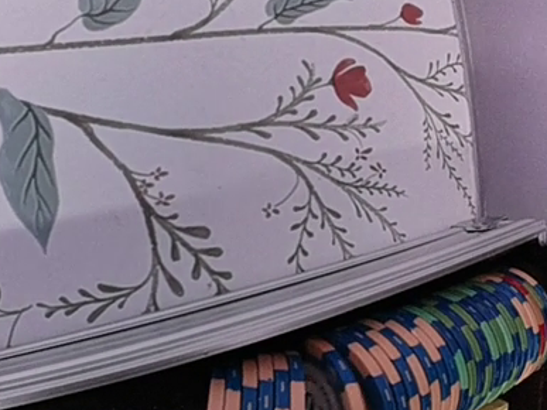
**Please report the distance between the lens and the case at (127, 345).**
0.097 m

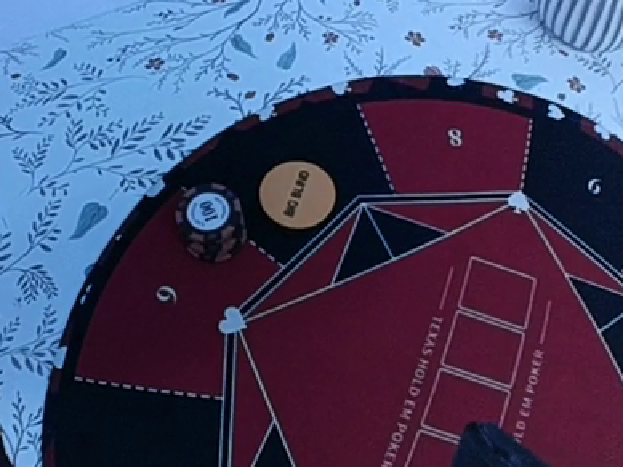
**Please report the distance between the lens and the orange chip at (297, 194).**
0.347 m

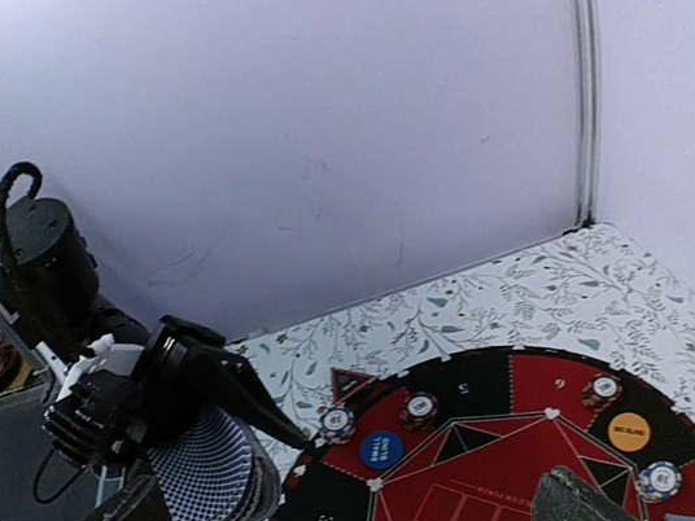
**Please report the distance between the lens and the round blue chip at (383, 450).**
0.447 m

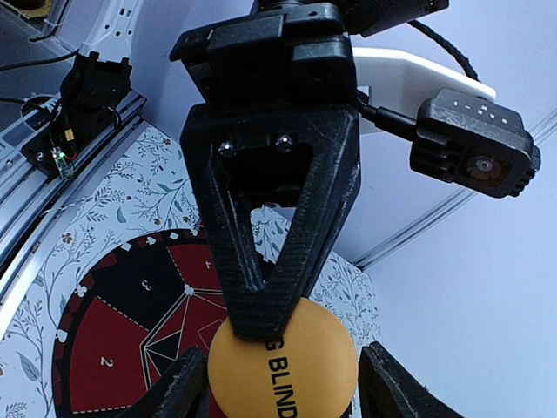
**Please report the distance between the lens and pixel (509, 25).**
0.419 m

